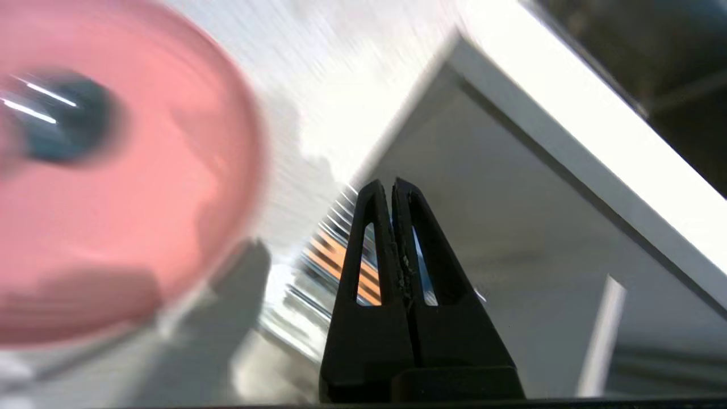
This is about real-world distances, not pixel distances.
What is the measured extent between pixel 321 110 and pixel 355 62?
0.180 ft

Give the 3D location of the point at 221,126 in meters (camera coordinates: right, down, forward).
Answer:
(-0.091, -0.054, 0.246)

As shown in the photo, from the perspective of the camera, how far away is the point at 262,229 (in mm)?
242

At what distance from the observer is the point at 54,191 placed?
0.681ft

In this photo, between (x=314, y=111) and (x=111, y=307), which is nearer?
(x=111, y=307)

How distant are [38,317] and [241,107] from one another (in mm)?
159

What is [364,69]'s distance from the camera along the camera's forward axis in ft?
0.98

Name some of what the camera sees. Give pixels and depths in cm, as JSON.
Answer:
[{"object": "plate", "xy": [142, 187], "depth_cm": 22.4}]

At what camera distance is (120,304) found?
19.8 cm

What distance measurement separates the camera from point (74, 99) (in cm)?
22.1

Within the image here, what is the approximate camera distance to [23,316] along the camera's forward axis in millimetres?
181

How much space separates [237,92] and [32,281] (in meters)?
0.15

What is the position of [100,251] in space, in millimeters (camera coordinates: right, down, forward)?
(-146, 25, 208)

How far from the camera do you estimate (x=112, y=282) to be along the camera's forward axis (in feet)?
0.67

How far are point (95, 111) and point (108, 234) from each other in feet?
0.25

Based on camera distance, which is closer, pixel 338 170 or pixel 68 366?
pixel 68 366

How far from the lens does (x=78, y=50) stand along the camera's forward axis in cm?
22.3
